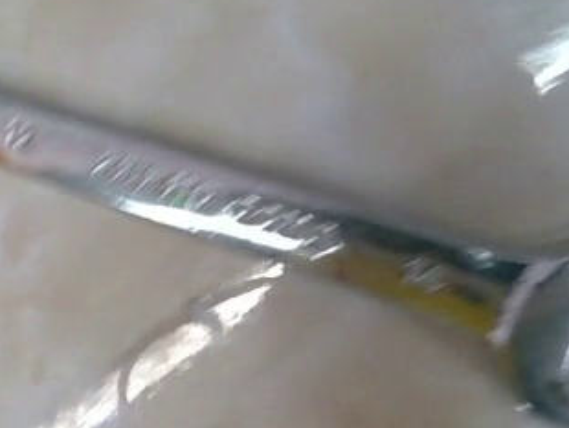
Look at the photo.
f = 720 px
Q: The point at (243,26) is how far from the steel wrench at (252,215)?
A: 0.030 metres
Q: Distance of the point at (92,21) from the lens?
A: 0.120 metres
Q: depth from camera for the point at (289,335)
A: 0.118 metres
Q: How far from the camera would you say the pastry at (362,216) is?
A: I can't spot any pastry.
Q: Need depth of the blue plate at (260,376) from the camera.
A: I'd need a view that shows the blue plate, and this one doesn't.
